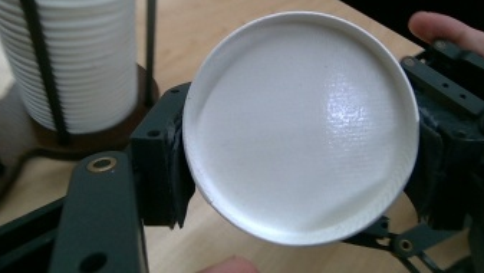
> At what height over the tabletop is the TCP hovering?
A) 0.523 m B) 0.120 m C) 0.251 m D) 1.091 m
B
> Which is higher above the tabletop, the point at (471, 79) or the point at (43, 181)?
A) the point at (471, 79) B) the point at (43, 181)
A
